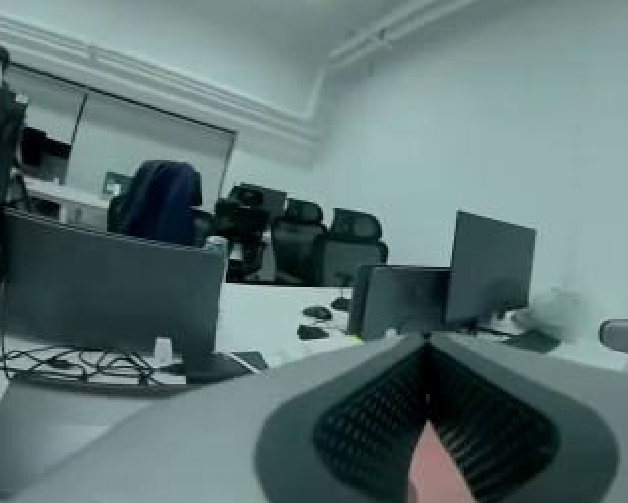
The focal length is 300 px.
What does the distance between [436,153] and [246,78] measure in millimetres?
2445

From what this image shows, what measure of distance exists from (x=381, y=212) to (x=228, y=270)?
1.51 meters

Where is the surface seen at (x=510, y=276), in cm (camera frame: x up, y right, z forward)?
(-12.8, 74.4, 100.7)

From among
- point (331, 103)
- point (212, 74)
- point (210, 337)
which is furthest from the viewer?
point (331, 103)

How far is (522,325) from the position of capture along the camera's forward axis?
3.617ft

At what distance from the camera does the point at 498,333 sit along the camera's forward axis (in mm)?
1054

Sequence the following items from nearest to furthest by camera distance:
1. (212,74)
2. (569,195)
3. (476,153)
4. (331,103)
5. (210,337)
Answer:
(210,337), (569,195), (476,153), (212,74), (331,103)

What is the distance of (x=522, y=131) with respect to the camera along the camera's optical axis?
1.36m

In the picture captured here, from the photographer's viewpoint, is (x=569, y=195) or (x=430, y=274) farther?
(x=569, y=195)

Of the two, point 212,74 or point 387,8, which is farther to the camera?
point 212,74

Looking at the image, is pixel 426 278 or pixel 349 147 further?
pixel 349 147

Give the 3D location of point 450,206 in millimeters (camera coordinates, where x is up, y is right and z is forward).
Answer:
(284, 906, 1852)

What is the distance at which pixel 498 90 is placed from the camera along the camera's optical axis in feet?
4.96

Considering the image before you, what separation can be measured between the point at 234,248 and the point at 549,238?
260.6 centimetres

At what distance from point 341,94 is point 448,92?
1.97 m

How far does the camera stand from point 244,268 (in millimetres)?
3001

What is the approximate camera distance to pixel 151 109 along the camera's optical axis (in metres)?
3.26

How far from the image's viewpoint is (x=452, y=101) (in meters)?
1.88

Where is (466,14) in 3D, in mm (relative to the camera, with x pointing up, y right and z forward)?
(2003, 1159, 1780)

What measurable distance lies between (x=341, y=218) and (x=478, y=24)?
191.9 centimetres

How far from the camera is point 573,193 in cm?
108.5

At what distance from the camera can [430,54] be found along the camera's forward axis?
2.15 metres

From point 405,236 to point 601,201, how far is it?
144.6 cm
